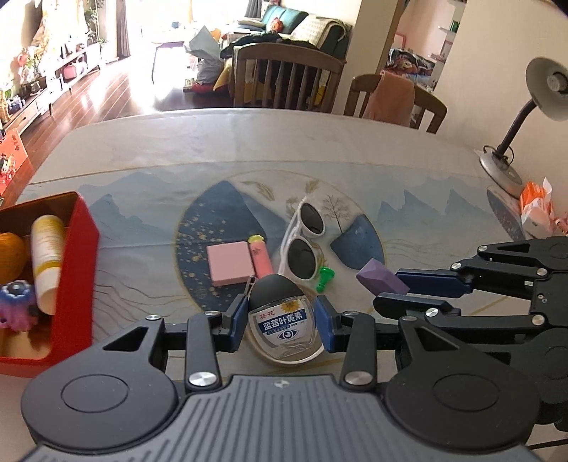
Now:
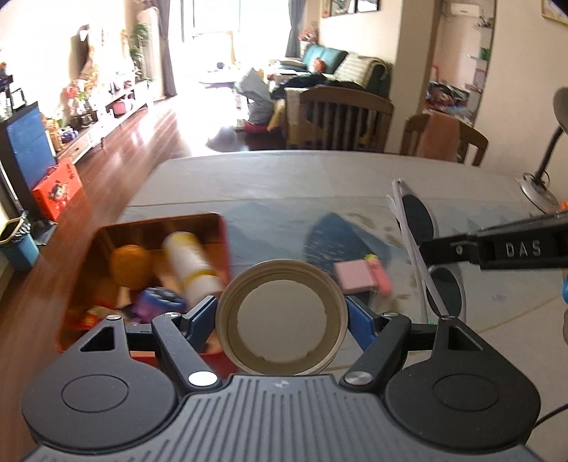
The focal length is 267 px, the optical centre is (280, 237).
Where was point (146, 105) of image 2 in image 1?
[98, 67]
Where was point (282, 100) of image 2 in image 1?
[230, 59]
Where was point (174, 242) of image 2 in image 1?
[36, 228]
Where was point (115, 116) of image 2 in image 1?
[65, 80]
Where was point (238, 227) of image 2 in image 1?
[114, 203]
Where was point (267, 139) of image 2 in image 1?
[216, 98]
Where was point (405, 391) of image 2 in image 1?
on the gripper
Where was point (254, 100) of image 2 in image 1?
[204, 59]
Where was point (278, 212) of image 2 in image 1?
[162, 182]
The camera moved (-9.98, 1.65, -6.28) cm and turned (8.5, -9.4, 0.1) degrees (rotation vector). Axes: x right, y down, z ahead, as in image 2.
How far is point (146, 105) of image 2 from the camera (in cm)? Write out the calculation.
Match in image 1: (98, 67)
Lens distortion: too large to triangulate
Estimated depth ≈ 359.2 cm
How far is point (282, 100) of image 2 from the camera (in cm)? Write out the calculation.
Match in image 1: (230, 59)
Lens distortion: too large to triangulate
Estimated depth ≈ 200.1 cm
